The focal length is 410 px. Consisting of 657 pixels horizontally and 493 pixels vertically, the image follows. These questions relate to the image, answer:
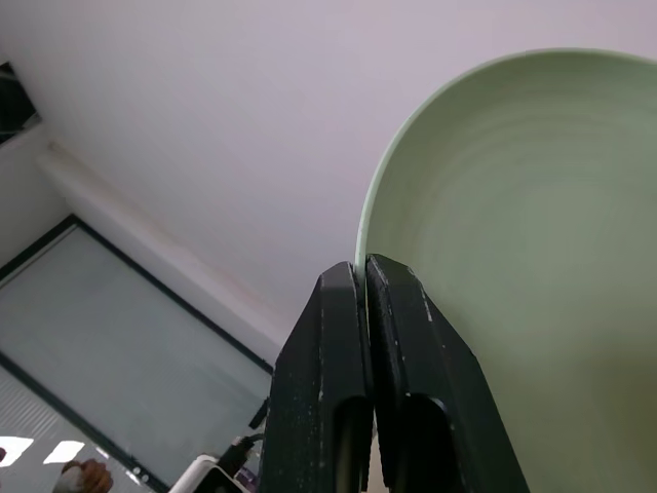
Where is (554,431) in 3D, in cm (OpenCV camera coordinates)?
(6.3, 5.0, 10.9)

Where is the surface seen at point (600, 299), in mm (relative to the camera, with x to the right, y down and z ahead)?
(83, 16, 120)

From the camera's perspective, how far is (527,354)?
0.381 ft

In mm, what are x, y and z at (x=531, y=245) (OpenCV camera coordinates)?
(65, 0, 125)

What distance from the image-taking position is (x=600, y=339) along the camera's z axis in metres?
0.116

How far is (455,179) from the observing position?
0.123 m

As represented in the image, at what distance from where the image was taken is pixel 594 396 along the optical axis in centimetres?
11.1

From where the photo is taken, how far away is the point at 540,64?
126 mm

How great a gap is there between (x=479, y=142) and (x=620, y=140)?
5.3cm

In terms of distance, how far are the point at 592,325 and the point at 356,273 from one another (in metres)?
0.078

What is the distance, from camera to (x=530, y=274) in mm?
123

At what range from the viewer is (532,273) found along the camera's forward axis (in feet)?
0.402

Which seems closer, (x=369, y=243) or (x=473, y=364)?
(x=473, y=364)

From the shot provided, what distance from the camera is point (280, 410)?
0.060 metres

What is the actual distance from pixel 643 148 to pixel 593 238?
0.128ft

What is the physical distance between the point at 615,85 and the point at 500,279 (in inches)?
3.04

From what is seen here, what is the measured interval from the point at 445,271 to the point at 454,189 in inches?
0.99

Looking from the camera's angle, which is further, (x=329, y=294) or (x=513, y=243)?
(x=513, y=243)

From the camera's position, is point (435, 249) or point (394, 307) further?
point (435, 249)

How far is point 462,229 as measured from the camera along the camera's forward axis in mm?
124
